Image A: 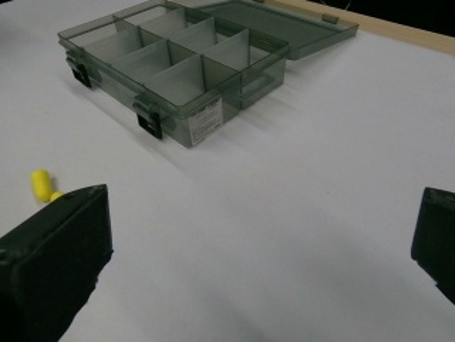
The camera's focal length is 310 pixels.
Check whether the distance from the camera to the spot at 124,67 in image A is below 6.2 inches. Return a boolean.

False

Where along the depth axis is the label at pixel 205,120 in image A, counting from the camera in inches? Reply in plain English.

Depth: 9.5 inches.

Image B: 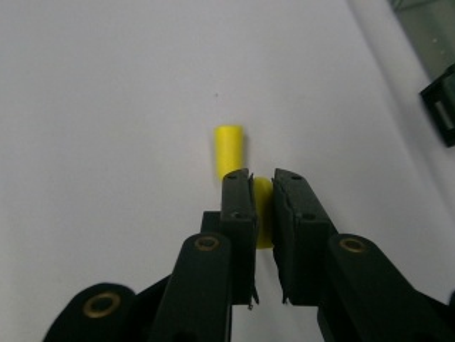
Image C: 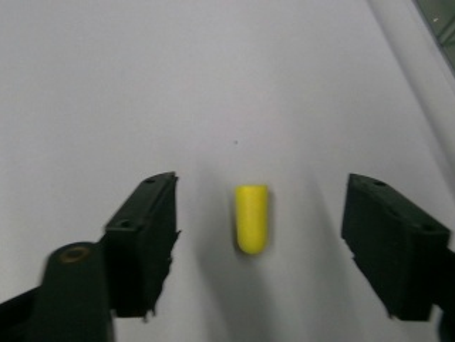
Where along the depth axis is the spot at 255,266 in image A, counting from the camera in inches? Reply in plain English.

It's roughly 7.1 inches from the lens.

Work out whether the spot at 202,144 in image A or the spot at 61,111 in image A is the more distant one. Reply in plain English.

The spot at 61,111 in image A is farther.

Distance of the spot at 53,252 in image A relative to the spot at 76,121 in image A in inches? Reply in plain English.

They're about 9.8 inches apart.

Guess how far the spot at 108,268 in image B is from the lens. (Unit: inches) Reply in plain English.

Around 5.2 inches.

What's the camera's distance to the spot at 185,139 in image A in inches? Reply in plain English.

9.5 inches from the camera.

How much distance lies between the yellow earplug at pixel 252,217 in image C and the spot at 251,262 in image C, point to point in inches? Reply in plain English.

Roughly 0.8 inches.

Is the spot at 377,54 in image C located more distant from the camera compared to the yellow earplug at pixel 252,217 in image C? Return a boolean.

True

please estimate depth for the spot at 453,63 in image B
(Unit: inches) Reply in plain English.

I'd say 4.4 inches.

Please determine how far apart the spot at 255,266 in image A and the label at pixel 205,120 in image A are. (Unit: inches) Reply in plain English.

Just about 4.7 inches.

